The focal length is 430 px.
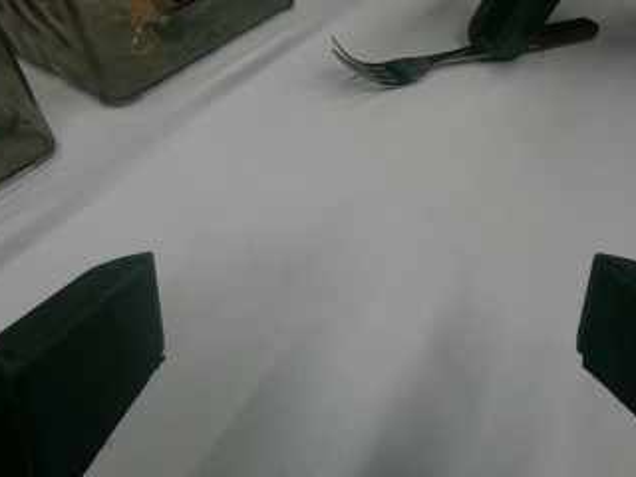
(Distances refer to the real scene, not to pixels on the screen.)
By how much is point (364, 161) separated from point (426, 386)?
0.336ft

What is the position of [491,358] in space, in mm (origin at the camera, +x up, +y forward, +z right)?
(-40, 141, 58)

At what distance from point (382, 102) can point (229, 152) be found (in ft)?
0.28

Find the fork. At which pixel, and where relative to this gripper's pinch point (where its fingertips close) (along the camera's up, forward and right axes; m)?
[406,66], offset (0.105, 0.129, 0.037)

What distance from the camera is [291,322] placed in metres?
0.14

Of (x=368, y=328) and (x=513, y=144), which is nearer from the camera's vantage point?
(x=368, y=328)

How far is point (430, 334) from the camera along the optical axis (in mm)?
144

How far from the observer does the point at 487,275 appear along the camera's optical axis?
0.529 feet

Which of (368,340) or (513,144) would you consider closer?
(368,340)

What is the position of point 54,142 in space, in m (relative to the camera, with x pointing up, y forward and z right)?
(0.040, 0.182, -0.110)

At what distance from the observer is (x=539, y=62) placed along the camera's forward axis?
10.44 inches

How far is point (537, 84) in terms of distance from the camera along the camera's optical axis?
0.25m

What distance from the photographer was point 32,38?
0.20 meters

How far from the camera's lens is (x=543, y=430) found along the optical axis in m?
0.13

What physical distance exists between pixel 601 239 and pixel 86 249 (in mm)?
203

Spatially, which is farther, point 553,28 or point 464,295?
point 553,28

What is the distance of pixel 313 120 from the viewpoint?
0.692 feet

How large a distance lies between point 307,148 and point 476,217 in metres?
0.08
